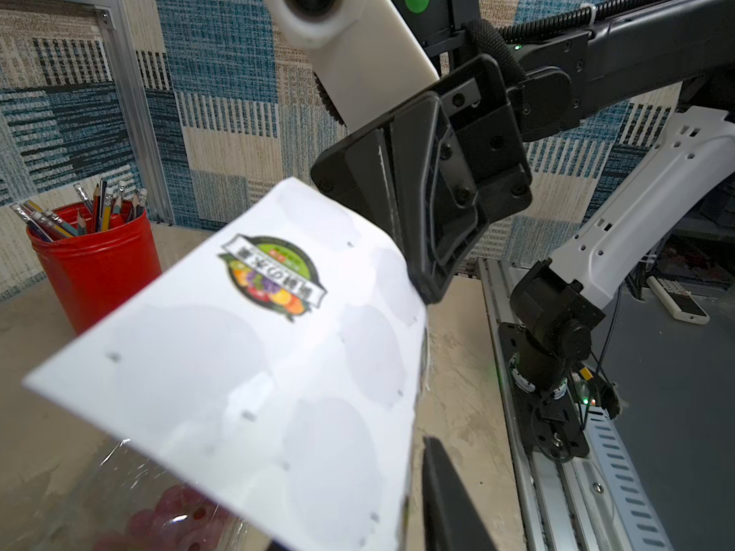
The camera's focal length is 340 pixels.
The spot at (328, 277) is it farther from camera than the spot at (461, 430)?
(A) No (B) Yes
(A) No
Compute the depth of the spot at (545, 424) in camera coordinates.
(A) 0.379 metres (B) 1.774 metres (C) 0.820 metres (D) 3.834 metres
(A) 0.379 metres
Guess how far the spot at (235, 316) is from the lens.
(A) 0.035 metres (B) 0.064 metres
(B) 0.064 metres
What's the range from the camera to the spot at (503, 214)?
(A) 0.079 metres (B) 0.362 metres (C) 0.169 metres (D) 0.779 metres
(C) 0.169 metres
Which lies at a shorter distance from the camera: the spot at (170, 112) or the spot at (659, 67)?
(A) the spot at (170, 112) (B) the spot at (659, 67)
(B) the spot at (659, 67)
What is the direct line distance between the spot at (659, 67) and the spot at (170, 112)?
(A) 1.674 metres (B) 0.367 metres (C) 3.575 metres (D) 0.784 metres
(D) 0.784 metres
